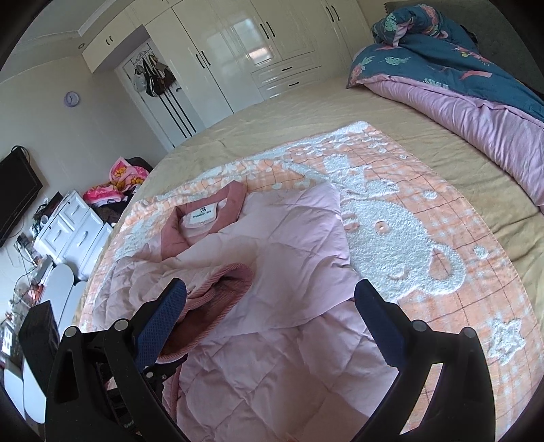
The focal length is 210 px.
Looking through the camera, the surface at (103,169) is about 175.0 cm away.
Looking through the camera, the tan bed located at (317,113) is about 73.8 cm away.
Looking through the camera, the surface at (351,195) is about 35.0 cm away.
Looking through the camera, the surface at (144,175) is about 194.8 cm away.
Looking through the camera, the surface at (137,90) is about 222.8 cm away.
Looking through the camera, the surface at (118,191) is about 153.3 cm away.
